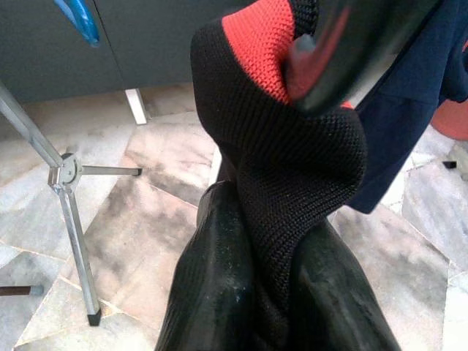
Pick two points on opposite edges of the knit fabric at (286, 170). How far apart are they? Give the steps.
Real size ≈ 2.8 cm
Edges: (237, 183), (365, 151)
Apparent size = √((365 - 237)² + (183 - 151)²) = 132 px
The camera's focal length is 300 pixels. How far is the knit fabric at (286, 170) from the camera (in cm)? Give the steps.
Depth = focal length × real size / apparent size = 300 × 2.8 / 132 = 6.4 cm
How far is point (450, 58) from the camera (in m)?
0.30
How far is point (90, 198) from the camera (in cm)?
88.6
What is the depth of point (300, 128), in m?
0.06
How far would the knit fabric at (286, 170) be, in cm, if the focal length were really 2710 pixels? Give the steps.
Depth = focal length × real size / apparent size = 2710 × 2.8 / 132 = 57.5 cm
